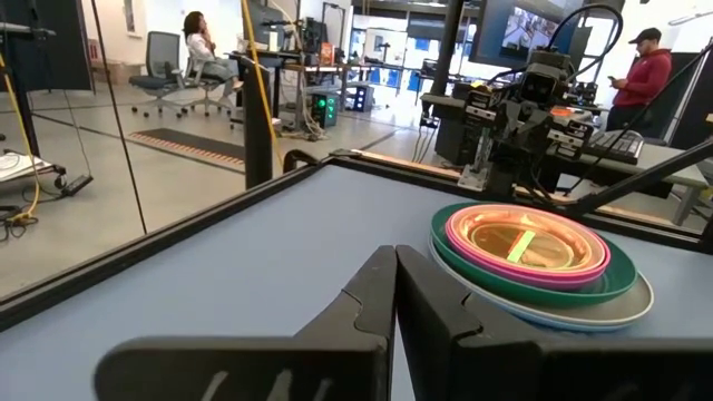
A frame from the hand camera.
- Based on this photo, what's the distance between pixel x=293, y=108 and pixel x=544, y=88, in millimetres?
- 4317 millimetres
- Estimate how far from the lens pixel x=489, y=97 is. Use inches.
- 22.1 inches
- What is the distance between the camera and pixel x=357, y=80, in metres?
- 4.904 metres
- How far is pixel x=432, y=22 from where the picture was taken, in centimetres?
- 449.2 centimetres
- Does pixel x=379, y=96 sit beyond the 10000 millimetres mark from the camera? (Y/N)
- N
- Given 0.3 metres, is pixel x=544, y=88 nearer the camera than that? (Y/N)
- N
